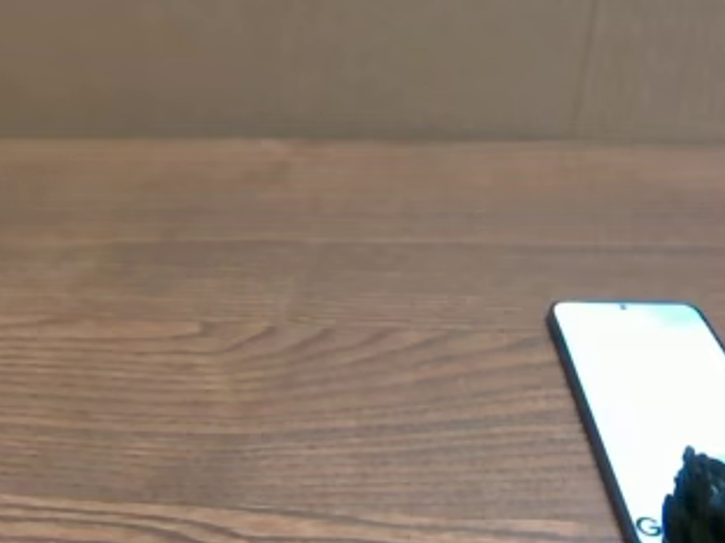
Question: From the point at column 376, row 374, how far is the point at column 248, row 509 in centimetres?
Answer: 9.8

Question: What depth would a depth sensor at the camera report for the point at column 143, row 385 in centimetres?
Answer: 35.9

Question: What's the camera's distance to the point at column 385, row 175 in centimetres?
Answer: 55.3

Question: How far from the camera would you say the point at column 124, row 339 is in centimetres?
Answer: 38.9

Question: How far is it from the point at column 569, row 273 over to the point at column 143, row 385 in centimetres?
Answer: 24.6

